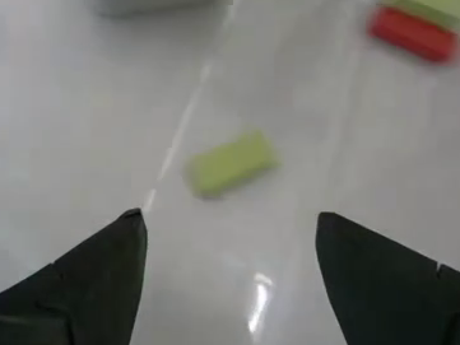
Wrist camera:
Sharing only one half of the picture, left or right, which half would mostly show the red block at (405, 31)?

right

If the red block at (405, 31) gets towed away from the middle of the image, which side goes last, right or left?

left

